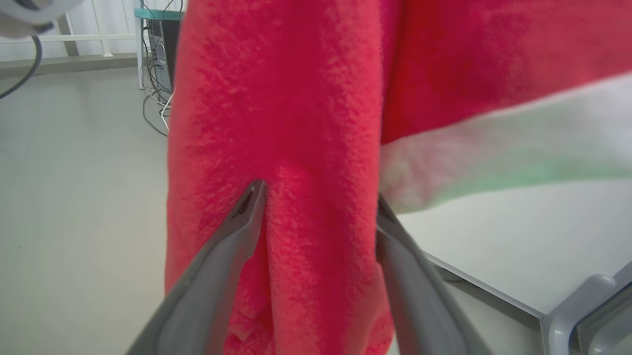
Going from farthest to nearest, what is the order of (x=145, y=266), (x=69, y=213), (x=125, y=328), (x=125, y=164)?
(x=125, y=164)
(x=69, y=213)
(x=145, y=266)
(x=125, y=328)

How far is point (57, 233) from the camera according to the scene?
0.607 meters

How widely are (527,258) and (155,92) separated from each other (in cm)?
207.8

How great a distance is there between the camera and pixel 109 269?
570 mm

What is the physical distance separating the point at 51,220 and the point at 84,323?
0.336 meters

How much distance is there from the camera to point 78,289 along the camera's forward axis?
0.515 meters

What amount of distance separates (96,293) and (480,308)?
3.063 feet

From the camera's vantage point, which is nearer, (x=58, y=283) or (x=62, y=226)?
(x=58, y=283)

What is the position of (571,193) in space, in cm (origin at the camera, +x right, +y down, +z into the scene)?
(47.0, 3.0, 41.5)

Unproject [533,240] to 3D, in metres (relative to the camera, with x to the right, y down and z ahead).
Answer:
(0.459, 0.133, 0.482)

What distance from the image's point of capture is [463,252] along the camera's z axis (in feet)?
1.907

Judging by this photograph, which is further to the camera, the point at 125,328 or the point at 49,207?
the point at 49,207

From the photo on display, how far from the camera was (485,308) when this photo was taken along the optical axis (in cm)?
61.0

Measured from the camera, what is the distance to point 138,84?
1.655 m

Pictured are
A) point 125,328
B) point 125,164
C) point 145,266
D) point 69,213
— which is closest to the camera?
point 125,328

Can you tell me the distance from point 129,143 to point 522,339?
4.958 ft

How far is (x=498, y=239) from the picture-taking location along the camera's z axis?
52.3 centimetres

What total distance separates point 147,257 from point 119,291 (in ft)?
0.318

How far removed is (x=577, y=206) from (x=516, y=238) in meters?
0.125

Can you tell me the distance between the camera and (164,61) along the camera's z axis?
160.6cm

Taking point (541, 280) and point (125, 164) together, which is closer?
point (541, 280)

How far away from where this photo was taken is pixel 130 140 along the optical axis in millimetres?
1062

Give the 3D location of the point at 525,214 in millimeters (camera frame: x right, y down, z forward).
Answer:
(432, 78, 475)
